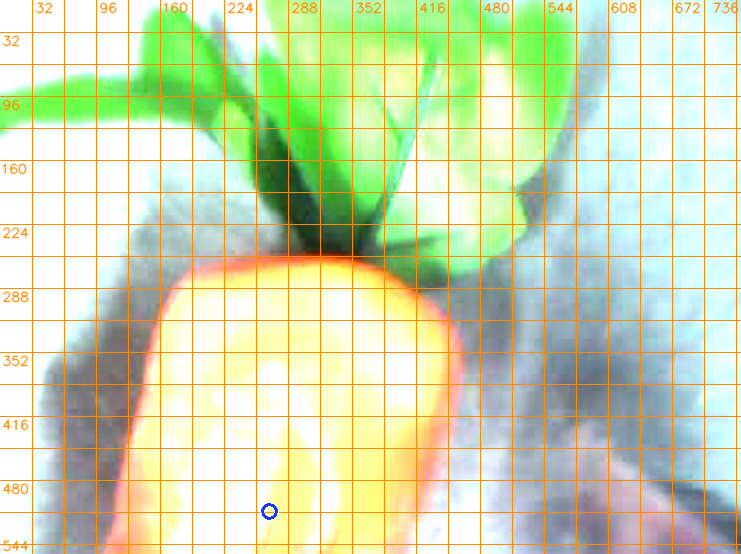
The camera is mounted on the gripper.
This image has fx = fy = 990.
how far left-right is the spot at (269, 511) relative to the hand Right by 0.002 meters.
